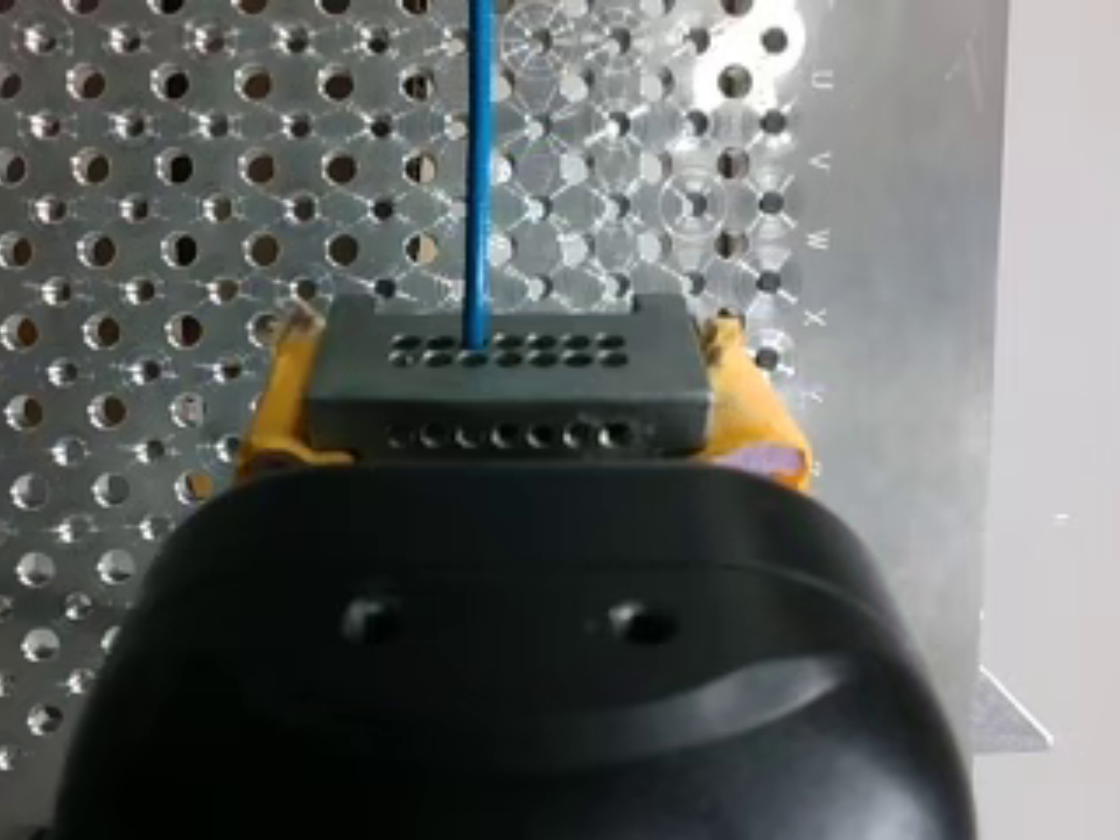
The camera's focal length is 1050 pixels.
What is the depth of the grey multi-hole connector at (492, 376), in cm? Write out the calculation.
Physical span ≈ 4.2 cm
Edges: (313, 376), (705, 376)
Apparent span = 705 - 313 = 392 px
Depth = focal length · physical span / apparent span = 1050 · 4.2 / 392 = 11.2 cm
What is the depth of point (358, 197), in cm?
26.3
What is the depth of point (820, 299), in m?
0.28
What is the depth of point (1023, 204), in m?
0.28
